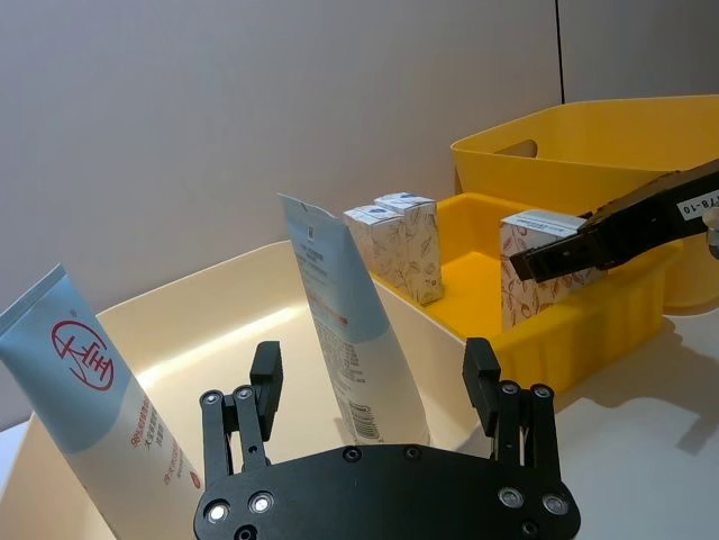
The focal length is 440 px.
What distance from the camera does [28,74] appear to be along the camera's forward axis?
0.359 meters

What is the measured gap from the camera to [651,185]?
25.1 cm

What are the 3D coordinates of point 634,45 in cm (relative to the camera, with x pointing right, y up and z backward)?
(36.8, 30.1, -58.4)

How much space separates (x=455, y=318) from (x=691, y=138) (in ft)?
1.026

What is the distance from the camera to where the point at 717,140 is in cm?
42.7

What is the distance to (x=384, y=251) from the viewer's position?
1.266 feet

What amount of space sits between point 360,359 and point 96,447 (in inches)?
4.76

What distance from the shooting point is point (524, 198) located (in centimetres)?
41.9

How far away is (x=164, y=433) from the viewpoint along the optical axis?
0.233m

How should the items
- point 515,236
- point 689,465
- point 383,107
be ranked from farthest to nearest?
point 383,107
point 515,236
point 689,465

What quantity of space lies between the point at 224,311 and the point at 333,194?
0.565 ft

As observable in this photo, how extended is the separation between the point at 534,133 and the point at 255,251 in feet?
1.249

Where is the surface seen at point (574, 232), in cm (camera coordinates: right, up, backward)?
(12.9, 2.4, -26.3)

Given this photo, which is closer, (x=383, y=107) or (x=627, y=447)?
(x=627, y=447)

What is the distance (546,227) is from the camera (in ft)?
0.907

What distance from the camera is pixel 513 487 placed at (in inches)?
4.41

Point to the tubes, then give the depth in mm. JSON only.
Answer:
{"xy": [107, 428], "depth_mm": 193}

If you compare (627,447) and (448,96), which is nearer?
(627,447)

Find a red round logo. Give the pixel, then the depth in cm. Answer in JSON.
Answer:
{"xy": [81, 350], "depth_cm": 20.4}
